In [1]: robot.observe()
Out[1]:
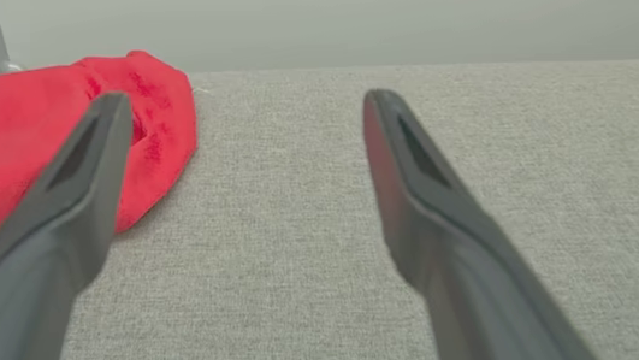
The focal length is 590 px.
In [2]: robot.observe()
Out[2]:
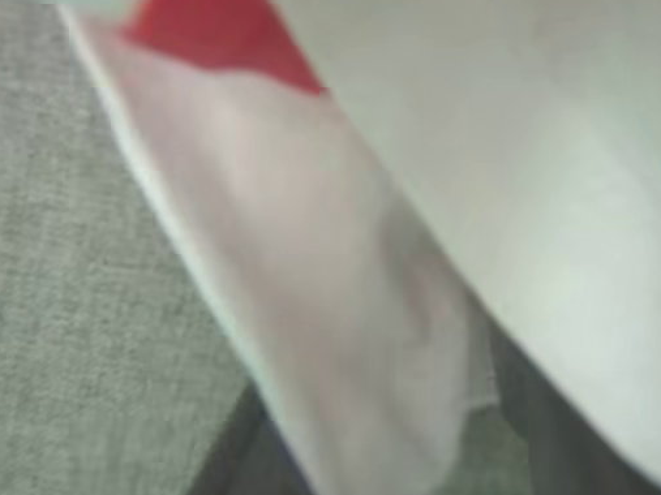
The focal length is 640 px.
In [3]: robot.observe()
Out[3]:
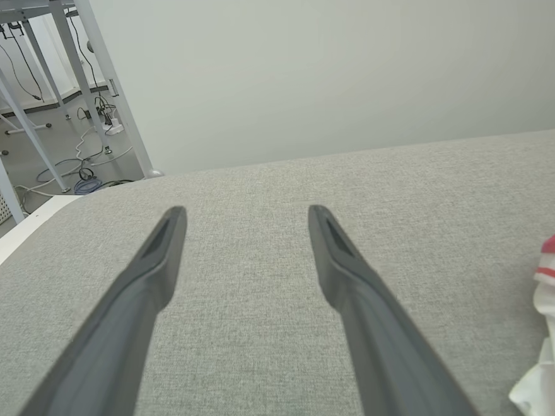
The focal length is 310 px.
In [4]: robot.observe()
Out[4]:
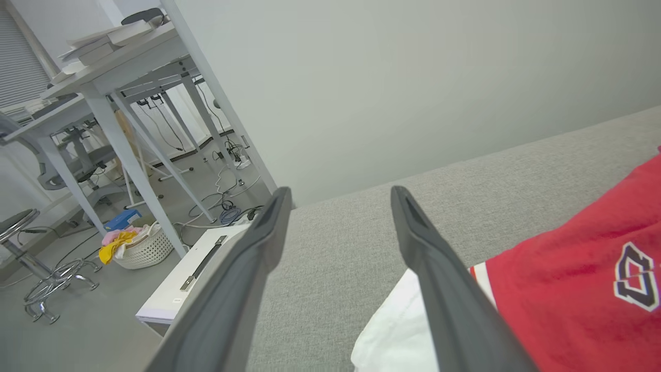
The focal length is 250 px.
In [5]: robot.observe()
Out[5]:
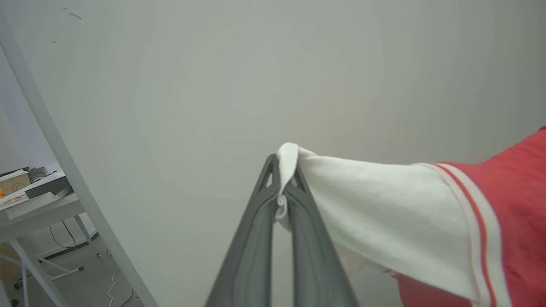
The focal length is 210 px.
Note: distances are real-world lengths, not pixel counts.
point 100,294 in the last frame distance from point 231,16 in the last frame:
1684 millimeters.
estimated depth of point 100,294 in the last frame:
1178 millimeters.
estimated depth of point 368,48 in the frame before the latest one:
509 millimeters.
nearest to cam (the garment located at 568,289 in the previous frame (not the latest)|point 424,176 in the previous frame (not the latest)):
The garment located at 568,289 in the previous frame (not the latest).
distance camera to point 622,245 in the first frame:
323 millimeters.
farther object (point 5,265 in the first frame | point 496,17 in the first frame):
Point 496,17 in the first frame.
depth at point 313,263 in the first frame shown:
304 millimeters.
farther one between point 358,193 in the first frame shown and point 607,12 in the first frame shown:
Point 607,12 in the first frame shown.
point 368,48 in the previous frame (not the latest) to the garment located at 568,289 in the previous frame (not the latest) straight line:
488 millimeters.
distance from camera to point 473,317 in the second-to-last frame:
56 millimeters.
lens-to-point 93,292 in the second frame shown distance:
96 millimeters.
